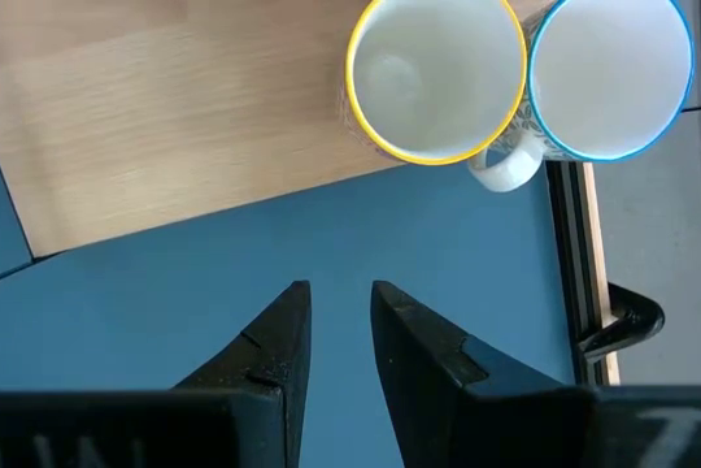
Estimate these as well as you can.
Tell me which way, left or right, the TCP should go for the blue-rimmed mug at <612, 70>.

right

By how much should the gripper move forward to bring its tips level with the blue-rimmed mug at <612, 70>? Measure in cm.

12.8 centimetres

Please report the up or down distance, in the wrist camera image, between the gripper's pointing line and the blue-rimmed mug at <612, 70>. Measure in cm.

5.8 centimetres up

